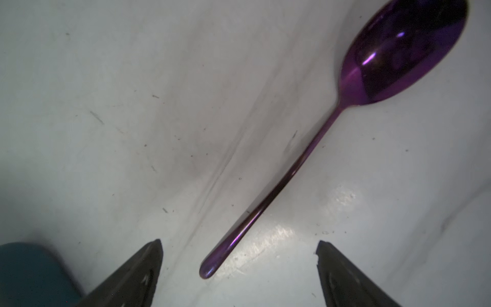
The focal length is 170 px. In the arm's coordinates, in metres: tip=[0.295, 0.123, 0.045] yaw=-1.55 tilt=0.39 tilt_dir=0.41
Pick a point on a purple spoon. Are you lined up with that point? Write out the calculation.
Purple spoon: pixel (292, 173)
Spot straight below the gripper: (246, 223)
Gap right in the image ≈ 0.032 m
Gap up in the image ≈ 0.036 m
Image right, in the arm's axes = (cos(yaw), sin(yaw)) = (cos(-1.55), sin(-1.55)) = (0.021, -1.000)
Image up, in the arm's axes = (-sin(yaw), cos(yaw)) = (1.000, 0.021)
Move = gap right × image right + gap up × image up = 0.032 × (0.021, -1.000) + 0.036 × (1.000, 0.021) = (0.037, -0.031) m
New position = tip + move = (0.295, 0.123) + (0.037, -0.031) = (0.332, 0.092) m
Distance to move = √(0.037² + (-0.031)²) = 0.048 m
Lined up (within 0.02 m)? 0.048 ≥ 0.02, so no
